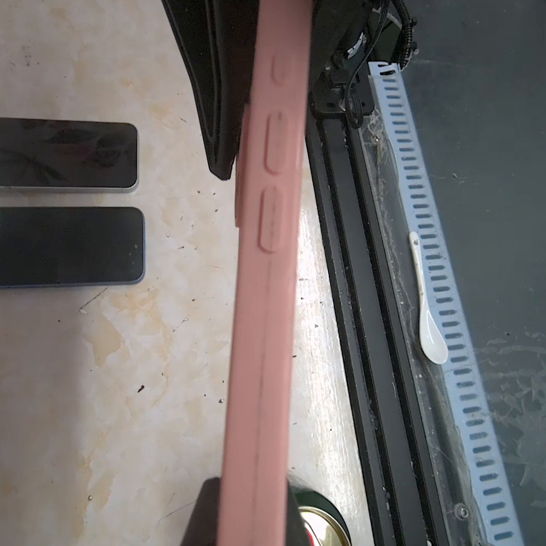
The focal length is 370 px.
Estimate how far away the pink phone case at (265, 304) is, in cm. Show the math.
True size: about 1.0 cm
Edges: (235, 303), (294, 306)
Size in pixels = sqrt((294 - 235)^2 + (306 - 303)^2) = 59 px
Distance = focal length * true size / size in pixels = 370 * 1.0 / 59 = 6.3 cm
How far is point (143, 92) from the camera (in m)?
0.399
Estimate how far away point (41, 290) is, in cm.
33.3
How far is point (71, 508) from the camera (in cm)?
29.1
